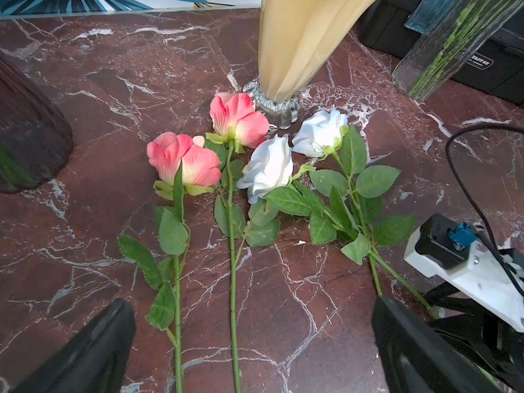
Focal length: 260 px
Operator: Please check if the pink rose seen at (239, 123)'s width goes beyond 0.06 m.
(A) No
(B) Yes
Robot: B
